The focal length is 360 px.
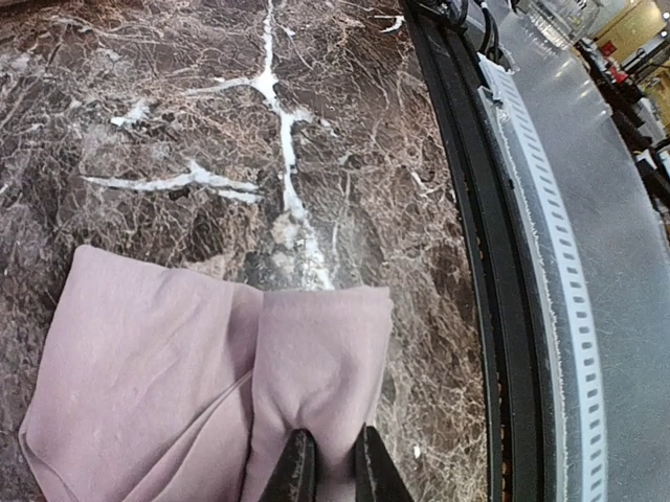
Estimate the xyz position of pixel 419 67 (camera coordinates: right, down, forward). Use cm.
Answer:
(6.9, -13.7, 23.6)

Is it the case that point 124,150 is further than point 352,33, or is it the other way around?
point 352,33

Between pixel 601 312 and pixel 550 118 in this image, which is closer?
pixel 601 312

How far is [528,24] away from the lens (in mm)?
486

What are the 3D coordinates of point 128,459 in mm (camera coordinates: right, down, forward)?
(-61, 64, 87)

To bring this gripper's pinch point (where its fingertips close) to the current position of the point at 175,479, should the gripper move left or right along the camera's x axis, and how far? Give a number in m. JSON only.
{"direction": "left", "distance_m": 0.049}

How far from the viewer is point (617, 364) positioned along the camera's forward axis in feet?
0.676

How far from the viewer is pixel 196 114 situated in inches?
5.71

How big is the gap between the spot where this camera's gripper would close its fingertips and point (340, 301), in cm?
4.1

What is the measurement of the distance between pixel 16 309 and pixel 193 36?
0.160 m

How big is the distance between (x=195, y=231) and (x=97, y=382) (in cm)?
6.4

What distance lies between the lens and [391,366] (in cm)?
13.7

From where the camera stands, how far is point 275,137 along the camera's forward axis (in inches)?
6.18

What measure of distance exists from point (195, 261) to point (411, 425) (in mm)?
105

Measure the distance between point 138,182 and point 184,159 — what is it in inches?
0.85

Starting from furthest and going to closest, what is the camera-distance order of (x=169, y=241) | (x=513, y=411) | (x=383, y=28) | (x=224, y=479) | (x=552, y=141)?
(x=552, y=141)
(x=383, y=28)
(x=513, y=411)
(x=169, y=241)
(x=224, y=479)

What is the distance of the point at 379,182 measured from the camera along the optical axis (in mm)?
171

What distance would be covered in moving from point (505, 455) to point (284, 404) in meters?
0.128

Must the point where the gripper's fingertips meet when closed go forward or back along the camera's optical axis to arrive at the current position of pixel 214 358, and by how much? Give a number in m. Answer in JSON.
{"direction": "forward", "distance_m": 0.018}

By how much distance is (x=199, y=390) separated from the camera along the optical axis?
104 mm

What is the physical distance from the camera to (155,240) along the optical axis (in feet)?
0.389

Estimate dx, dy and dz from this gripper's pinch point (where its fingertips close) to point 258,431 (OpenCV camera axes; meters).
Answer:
(-0.023, 0.000, 0.005)

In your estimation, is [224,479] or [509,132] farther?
[509,132]

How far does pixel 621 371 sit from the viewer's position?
20.6 cm

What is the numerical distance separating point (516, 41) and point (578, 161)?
8.53 inches

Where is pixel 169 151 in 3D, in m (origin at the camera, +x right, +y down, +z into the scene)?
(-0.064, -0.041, 0.133)

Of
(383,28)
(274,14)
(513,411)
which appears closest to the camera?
(513,411)
